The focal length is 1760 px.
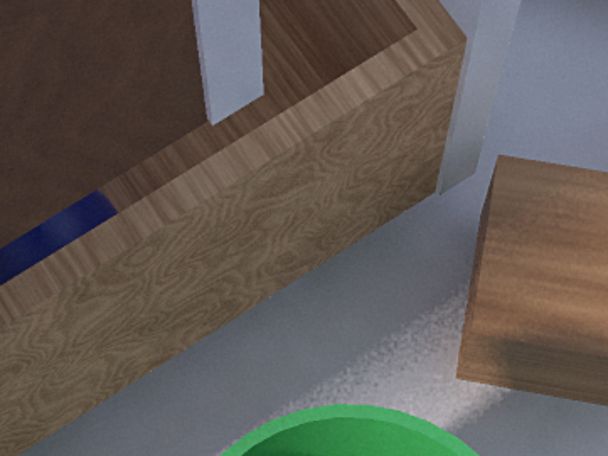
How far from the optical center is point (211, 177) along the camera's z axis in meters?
0.389

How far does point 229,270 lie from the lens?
444 mm

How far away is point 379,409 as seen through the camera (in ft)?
1.281

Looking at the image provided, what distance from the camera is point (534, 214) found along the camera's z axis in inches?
18.13

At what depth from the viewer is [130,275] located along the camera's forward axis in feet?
1.314

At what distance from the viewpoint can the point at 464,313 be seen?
50.3cm

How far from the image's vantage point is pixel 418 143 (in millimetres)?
448

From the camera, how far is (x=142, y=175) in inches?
19.52

